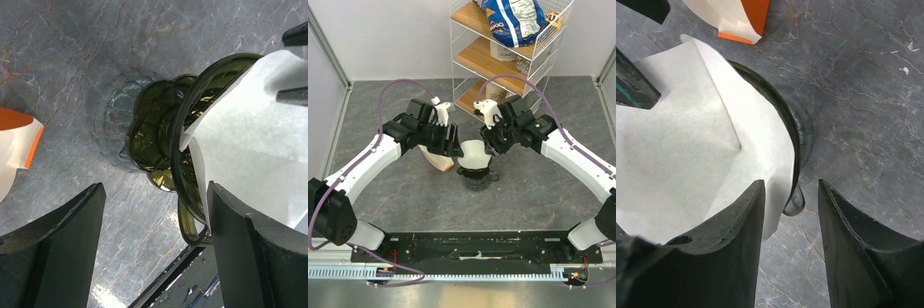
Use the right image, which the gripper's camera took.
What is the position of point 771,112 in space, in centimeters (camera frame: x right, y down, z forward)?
(0.1, -1.9, 12.5)

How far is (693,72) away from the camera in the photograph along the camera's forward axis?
138 mm

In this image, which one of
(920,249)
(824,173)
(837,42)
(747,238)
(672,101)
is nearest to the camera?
(920,249)

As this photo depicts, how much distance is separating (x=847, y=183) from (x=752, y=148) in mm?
199

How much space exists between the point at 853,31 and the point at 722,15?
0.463 ft

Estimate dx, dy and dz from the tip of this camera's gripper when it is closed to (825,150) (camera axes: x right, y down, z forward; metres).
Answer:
(0.053, -0.021, 0.166)

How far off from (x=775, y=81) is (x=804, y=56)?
43 millimetres

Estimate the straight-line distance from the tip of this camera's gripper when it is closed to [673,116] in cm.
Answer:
7.2

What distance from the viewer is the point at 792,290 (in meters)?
0.350

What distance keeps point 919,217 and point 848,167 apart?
102 millimetres

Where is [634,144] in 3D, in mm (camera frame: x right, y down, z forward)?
(-70, -5, 150)

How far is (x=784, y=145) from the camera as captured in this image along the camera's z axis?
0.421 ft

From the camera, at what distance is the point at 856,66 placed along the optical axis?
294 mm

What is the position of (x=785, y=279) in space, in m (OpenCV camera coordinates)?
(0.020, 0.160, 0.350)

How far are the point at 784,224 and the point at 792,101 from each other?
0.149 m

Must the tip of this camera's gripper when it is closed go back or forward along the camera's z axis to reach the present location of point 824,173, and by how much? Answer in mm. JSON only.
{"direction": "forward", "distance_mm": 171}

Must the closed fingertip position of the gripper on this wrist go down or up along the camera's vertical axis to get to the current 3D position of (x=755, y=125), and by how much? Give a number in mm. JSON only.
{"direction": "up", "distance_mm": 32}

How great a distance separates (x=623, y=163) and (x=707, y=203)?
0.049 meters

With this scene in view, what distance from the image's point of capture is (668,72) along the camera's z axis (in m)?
0.138

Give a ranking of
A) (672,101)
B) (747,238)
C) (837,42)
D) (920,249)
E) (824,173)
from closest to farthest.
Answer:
1. (920,249)
2. (747,238)
3. (672,101)
4. (837,42)
5. (824,173)

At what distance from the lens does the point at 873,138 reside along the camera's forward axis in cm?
30.3

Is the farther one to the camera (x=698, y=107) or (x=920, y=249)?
(x=698, y=107)

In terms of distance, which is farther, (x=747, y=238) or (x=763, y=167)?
(x=763, y=167)

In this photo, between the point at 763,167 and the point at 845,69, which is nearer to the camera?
the point at 763,167

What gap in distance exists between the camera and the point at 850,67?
0.296 m

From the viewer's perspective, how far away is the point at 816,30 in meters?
0.296

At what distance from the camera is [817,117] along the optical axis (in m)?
0.310
